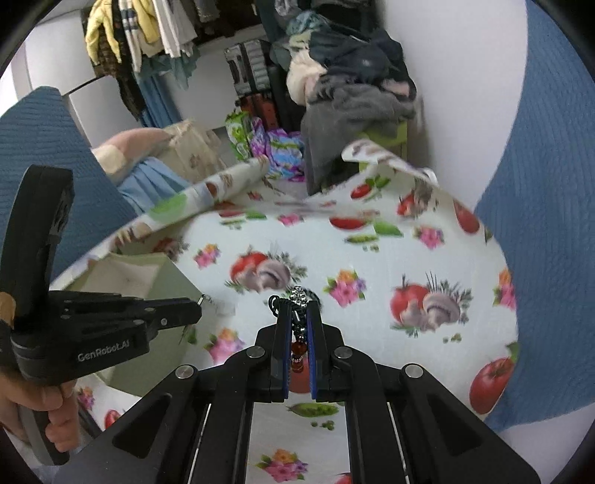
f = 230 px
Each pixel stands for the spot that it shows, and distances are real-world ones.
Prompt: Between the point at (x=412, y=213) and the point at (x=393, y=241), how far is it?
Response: 13 cm

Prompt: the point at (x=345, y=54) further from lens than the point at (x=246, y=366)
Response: yes

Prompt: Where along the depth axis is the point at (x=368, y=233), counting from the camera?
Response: 35 cm

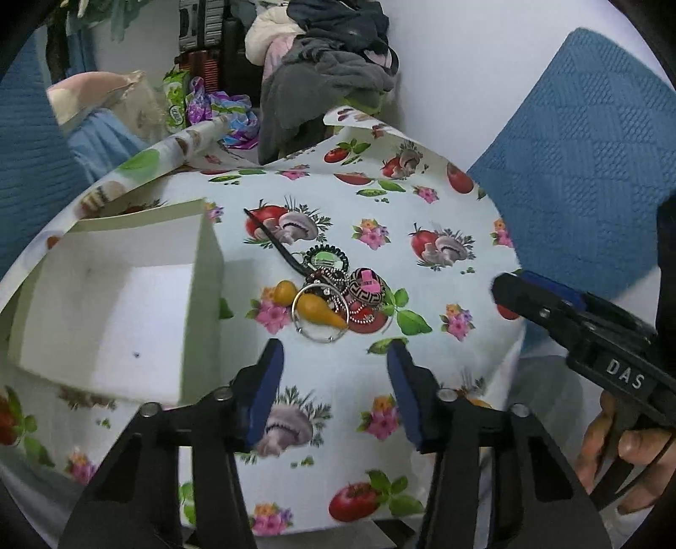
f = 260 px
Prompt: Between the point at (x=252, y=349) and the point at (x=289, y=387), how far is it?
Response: 5 cm

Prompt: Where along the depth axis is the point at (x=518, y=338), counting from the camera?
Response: 25 cm

